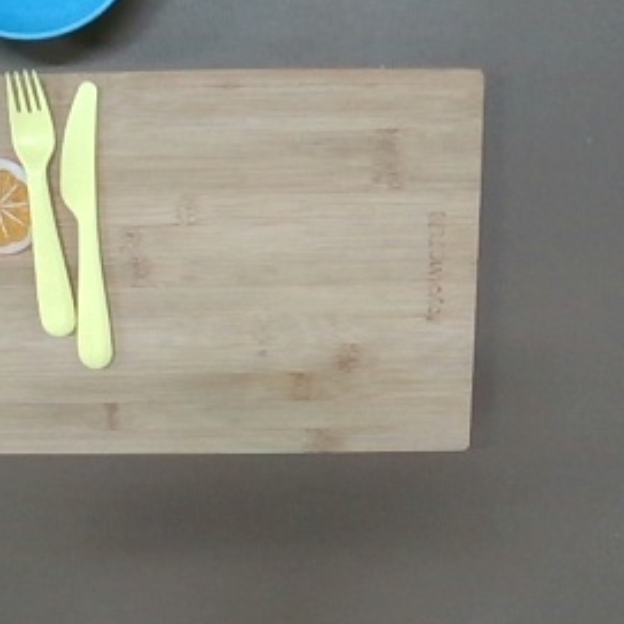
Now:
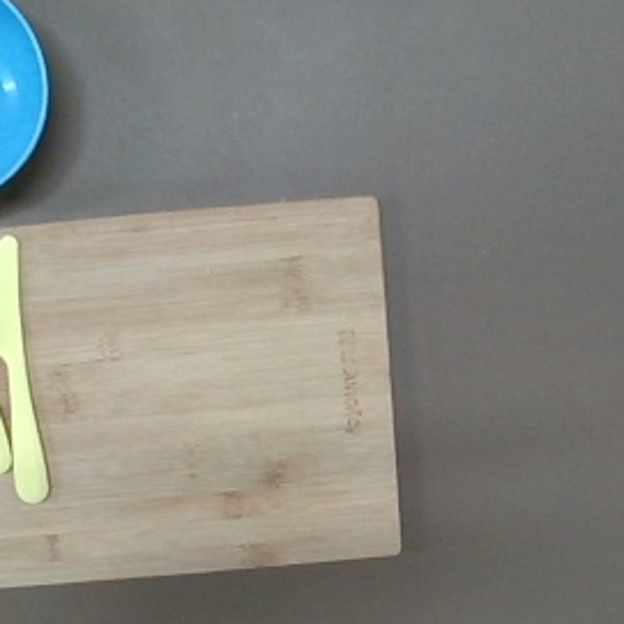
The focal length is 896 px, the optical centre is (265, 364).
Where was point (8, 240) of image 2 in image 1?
[87, 87]
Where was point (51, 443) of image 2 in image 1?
[118, 307]
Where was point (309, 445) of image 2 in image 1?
[386, 330]
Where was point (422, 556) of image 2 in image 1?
[488, 452]
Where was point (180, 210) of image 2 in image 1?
[272, 69]
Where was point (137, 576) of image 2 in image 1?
[195, 452]
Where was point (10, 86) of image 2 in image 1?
out of view
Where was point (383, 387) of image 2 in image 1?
[469, 276]
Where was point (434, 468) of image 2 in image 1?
[510, 365]
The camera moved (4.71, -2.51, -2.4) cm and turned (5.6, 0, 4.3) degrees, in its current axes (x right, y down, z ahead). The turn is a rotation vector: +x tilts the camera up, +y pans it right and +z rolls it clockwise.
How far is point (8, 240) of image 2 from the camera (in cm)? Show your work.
Match in image 1: (87, 87)
Lens distortion: small
Corrected for the turn = (87, 87) rotated by (-5.6, 0, -4.3) degrees = (75, 194)
Parallax in x = 75 - 8 = 67 px
Pixels from centre = 75 - 265 = -190 px
Depth = (focal length × move right - pixels from centre × move ahead) / parallax = (896 × 4.71 - (-190) × (-2.4)) / 67 = (4220.16 - 456) / 67 = 3764.16 / 67 = 56.2 cm
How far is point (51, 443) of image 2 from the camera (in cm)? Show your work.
Match in image 1: (118, 307)
Lens distortion: small
Corrected for the turn = (118, 307) rotated by (-5.6, 0, -4.3) degrees = (118, 406)
Parallax in x = 118 - 51 = 67 px
Pixels from centre = 118 - 265 = -147 px
Depth = (focal length × move right - pixels from centre × move ahead) / parallax = (896 × 4.71 - (-147) × (-2.4)) / 67 = (4220.16 - 352.8) / 67 = 3867.36 / 67 = 57.7 cm
